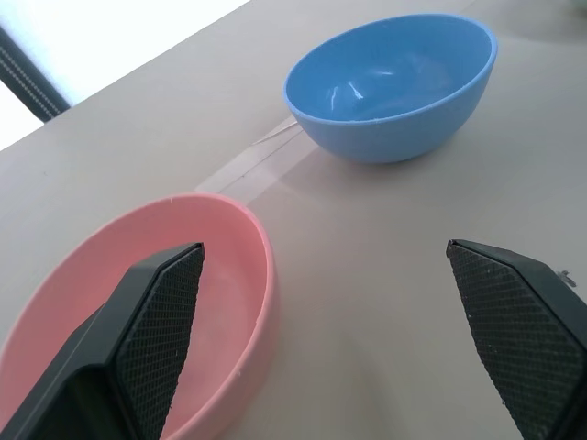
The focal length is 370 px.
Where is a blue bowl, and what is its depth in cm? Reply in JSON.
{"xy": [394, 82], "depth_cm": 30.0}
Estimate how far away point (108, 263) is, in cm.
22.0
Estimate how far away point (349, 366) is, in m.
0.176
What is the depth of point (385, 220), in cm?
22.9
